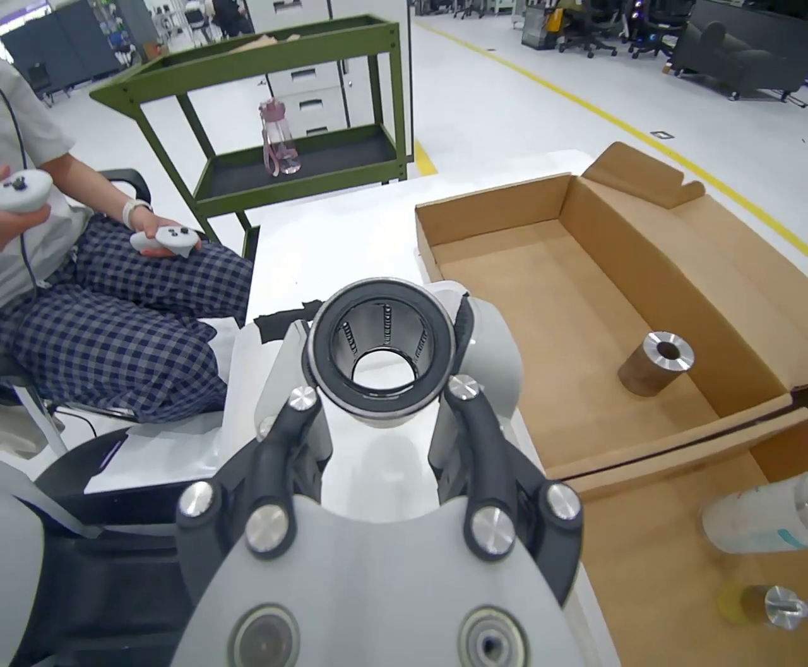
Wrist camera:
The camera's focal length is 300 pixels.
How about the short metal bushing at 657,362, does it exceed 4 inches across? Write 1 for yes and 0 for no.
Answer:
0
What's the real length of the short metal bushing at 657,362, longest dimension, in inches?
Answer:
2.4 inches
